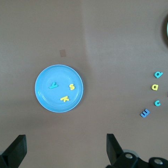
the blue plate near (46, 99) distance from the spot at pixel (142, 43) = 18.4 inches
the spot at pixel (90, 53) distance from lens = 22.5 inches
estimated 3D distance, the spot at pixel (145, 121) to the spot at pixel (76, 22) = 20.4 inches
distance camera to the spot at pixel (145, 121) = 24.2 inches
depth reading for the spot at pixel (8, 52) = 21.4 inches
